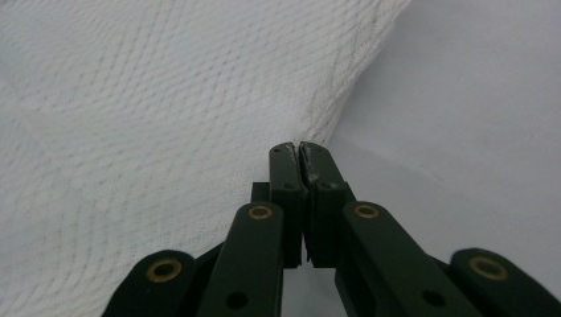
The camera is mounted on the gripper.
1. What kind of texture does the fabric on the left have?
a fine, mesh-like weave
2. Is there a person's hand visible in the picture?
no
3. Of point column 316, row 209 and the point located at column 331, row 119, which has the smaller depth?
point column 316, row 209
4. Please report the distance between the lens and point column 508, row 44.
5.0 inches
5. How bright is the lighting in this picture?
rather dim and soft
